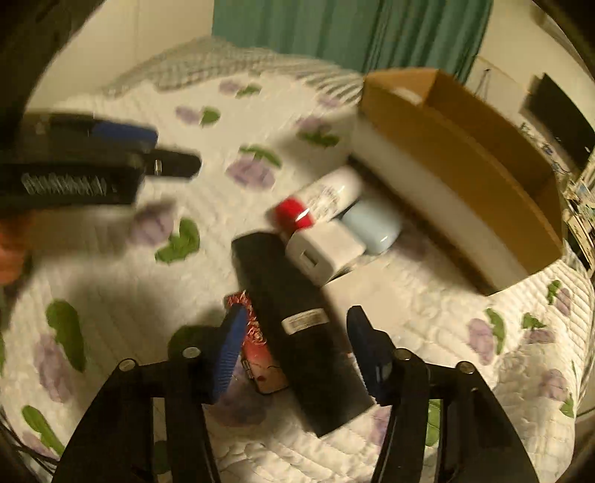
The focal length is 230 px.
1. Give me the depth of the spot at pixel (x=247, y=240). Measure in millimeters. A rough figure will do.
About 166 millimetres.
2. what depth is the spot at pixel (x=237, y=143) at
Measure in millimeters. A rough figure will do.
The spot at pixel (x=237, y=143) sits about 232 millimetres away.
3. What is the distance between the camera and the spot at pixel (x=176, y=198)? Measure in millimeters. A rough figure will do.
The depth is 181 millimetres.
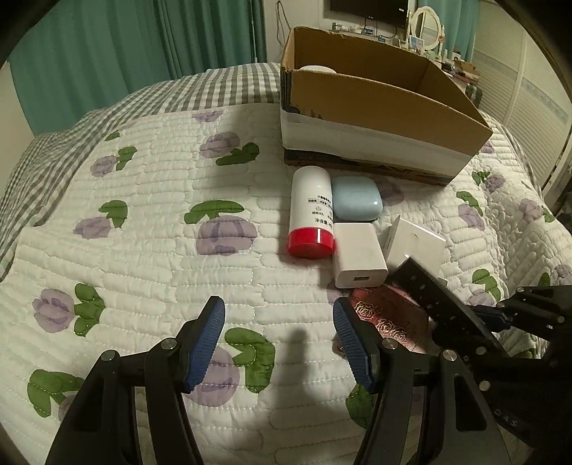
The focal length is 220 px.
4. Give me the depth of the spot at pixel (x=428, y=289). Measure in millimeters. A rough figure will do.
About 124 millimetres.
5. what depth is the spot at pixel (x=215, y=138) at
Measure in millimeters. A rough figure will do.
The spot at pixel (x=215, y=138) sits about 233 millimetres away.
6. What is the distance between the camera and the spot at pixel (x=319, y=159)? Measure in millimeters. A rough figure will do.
The depth is 203 millimetres.
